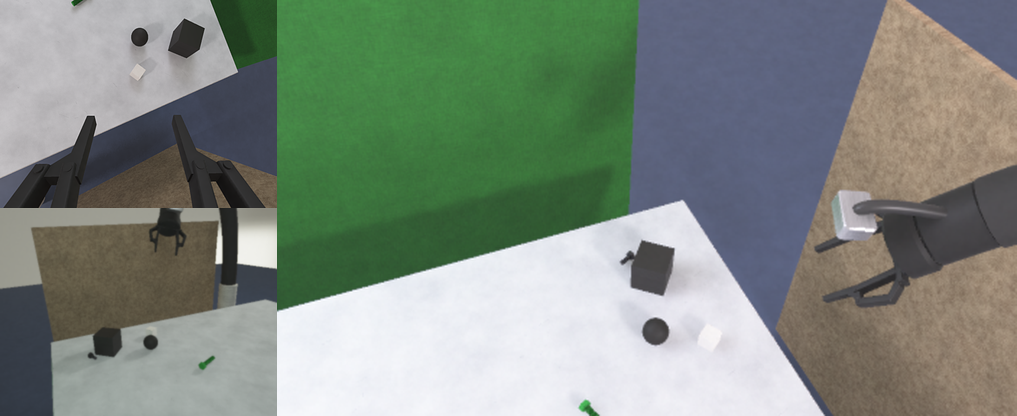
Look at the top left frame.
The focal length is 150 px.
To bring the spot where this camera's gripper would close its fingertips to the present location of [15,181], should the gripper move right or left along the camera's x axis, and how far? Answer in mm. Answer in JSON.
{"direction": "left", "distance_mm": 648}

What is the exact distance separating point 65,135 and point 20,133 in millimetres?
83

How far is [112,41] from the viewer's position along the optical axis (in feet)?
1.157

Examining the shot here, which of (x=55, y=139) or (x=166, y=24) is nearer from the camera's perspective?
(x=55, y=139)

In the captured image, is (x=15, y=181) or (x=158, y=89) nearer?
(x=158, y=89)

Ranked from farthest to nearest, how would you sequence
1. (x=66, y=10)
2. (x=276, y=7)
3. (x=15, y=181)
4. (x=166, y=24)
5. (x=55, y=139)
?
(x=15, y=181)
(x=276, y=7)
(x=166, y=24)
(x=66, y=10)
(x=55, y=139)

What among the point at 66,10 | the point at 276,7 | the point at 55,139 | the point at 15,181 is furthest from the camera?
the point at 15,181

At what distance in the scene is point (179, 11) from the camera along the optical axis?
0.400m

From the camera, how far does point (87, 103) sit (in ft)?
1.083

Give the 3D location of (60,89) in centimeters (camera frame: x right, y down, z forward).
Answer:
(-16.5, -3.2, 31.9)

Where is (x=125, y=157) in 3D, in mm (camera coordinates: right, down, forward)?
(-83, 332, 944)

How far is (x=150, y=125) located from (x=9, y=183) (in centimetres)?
83.6

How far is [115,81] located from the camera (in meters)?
0.348

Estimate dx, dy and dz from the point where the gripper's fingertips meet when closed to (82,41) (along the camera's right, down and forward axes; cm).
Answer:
(-12.2, -15.1, 22.0)

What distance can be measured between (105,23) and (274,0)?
571mm

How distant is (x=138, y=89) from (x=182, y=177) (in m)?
0.485

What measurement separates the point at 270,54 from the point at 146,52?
524 mm

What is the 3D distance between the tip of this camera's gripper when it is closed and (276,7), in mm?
690

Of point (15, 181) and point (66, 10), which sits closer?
point (66, 10)

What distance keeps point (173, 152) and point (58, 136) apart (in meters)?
0.754

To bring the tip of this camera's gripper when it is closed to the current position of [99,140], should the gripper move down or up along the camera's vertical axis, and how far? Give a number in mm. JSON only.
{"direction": "down", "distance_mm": 212}

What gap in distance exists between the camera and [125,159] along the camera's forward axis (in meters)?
0.943

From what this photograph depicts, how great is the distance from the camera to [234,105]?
116.5 cm

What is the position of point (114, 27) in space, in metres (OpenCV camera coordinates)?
(-0.057, -0.180, 0.356)

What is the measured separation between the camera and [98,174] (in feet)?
2.954

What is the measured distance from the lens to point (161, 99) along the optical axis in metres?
0.372

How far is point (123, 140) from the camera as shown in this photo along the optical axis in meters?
0.948
